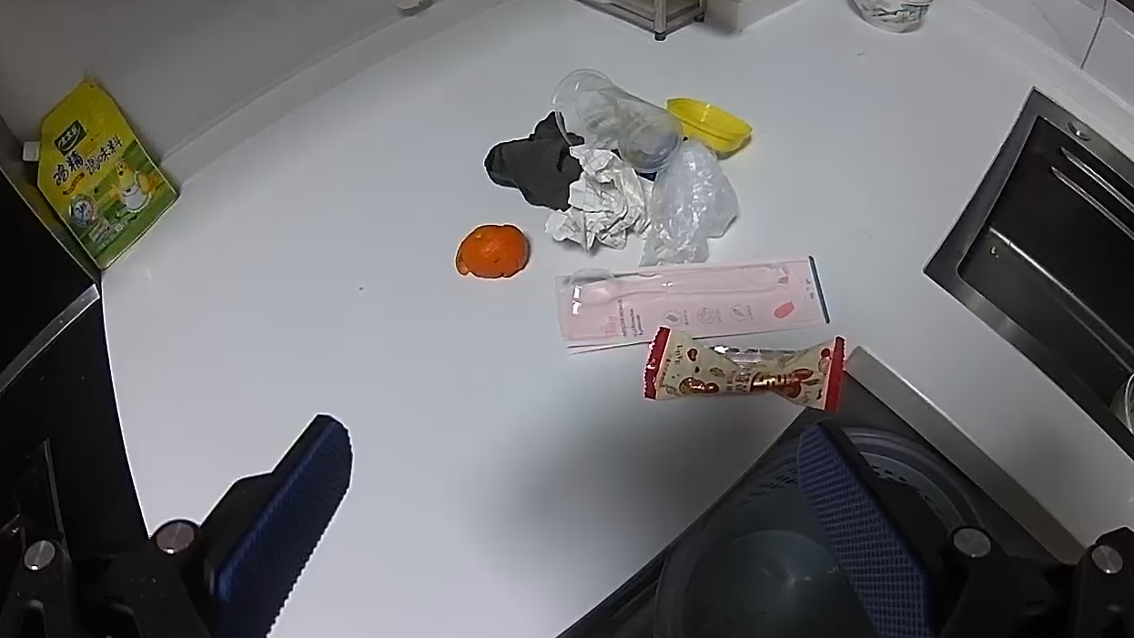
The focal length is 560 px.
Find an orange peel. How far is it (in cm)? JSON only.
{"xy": [492, 250], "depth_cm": 38.5}
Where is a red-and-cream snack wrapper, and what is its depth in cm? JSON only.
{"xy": [743, 374], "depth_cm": 31.7}
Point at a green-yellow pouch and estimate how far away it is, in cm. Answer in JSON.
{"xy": [101, 182], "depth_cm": 42.1}
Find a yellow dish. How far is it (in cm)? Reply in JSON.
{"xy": [707, 124], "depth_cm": 47.0}
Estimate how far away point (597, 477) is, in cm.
30.7
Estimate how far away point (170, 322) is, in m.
0.40
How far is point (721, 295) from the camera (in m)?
0.38
